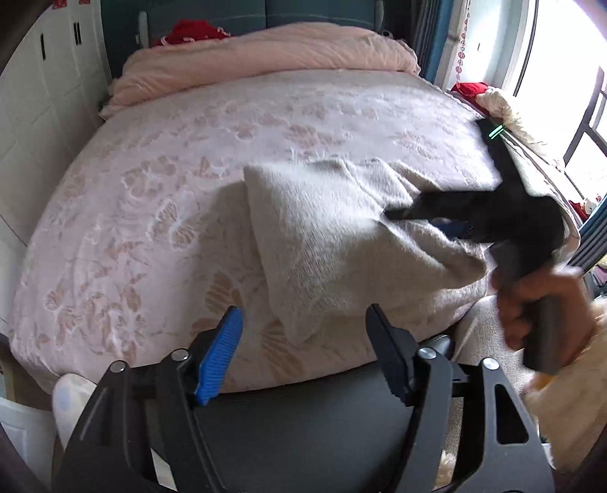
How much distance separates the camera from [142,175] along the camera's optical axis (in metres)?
0.378

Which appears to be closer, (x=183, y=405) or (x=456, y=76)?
(x=183, y=405)

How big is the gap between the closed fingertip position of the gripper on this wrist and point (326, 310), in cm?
7.3

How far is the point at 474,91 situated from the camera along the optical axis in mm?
1192

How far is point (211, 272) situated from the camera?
0.881 feet

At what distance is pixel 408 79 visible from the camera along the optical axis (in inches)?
39.38

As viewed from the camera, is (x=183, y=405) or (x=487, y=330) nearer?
(x=183, y=405)

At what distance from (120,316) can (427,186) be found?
1.629ft

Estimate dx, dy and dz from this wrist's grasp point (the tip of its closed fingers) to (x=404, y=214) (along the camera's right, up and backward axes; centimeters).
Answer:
(9.5, 6.6, -7.2)

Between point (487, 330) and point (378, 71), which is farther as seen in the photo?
point (378, 71)

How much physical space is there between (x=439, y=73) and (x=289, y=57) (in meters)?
1.518

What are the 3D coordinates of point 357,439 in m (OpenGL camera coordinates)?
(0.060, -0.208, -0.184)

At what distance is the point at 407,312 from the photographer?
23.9 centimetres

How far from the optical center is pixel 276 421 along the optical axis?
0.197 m

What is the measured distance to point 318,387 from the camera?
8.81 inches

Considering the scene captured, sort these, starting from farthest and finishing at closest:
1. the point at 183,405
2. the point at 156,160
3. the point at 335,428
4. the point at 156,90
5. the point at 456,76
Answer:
the point at 456,76
the point at 156,90
the point at 156,160
the point at 335,428
the point at 183,405

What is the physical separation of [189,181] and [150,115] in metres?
0.512

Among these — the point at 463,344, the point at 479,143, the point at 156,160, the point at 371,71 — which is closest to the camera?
the point at 463,344

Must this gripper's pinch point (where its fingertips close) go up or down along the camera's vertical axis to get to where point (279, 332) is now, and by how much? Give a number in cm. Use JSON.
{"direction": "down", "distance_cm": 5.4}

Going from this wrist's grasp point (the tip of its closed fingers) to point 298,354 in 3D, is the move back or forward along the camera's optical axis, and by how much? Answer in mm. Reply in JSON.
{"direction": "forward", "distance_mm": 98}

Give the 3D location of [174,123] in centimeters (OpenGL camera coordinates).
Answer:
(-35.9, 34.8, -51.5)

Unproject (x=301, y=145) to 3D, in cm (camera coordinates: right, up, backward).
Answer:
(-0.2, 20.1, -43.1)

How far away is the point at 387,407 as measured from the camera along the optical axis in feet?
0.679

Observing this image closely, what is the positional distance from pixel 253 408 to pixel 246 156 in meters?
0.403

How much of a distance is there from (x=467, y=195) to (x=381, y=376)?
211 millimetres

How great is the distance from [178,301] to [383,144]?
48.6 cm

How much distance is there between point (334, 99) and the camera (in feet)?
2.034
